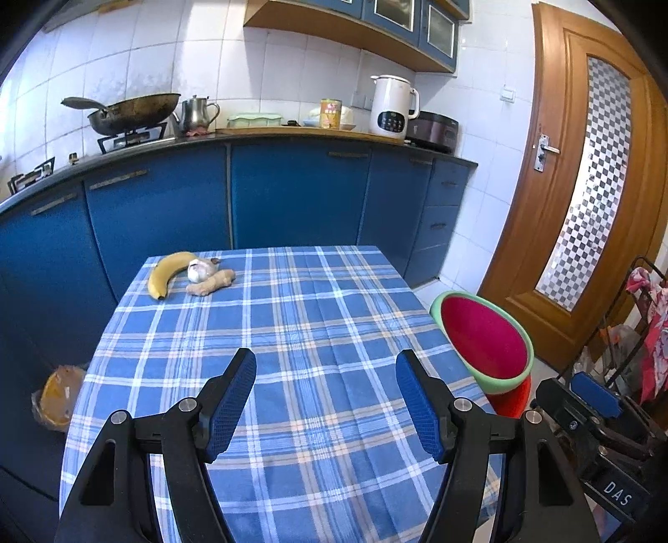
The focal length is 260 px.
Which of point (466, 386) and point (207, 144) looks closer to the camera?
point (466, 386)

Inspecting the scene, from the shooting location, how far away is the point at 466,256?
4.519 feet

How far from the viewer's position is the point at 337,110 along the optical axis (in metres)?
0.75

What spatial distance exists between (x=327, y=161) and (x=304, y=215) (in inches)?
7.21

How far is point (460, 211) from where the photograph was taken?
1.32 metres

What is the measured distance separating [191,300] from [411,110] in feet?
3.94

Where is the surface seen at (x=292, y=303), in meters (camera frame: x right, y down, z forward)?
(-0.058, 0.030, 0.416)

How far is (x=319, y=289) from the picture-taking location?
45.1cm

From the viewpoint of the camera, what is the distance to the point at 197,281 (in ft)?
1.37

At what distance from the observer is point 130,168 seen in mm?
413

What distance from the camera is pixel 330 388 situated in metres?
0.29

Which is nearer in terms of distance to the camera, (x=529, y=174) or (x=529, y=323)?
(x=529, y=174)

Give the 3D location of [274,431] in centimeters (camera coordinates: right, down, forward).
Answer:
(-5.7, 15.4, 23.7)

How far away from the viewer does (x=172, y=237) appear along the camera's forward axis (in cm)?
57.0

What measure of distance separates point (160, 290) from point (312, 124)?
943 mm

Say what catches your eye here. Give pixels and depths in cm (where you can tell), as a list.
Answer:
- blue plaid tablecloth [292,334]: 36.0 cm
- yellow curved banana [165,274]: 40.8 cm
- knobbly tan ginger root [210,284]: 40.8 cm
- crumpled orange-and-clear plastic bag [56,401]

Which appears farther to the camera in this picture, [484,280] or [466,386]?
[484,280]

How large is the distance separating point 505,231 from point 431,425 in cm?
133.8
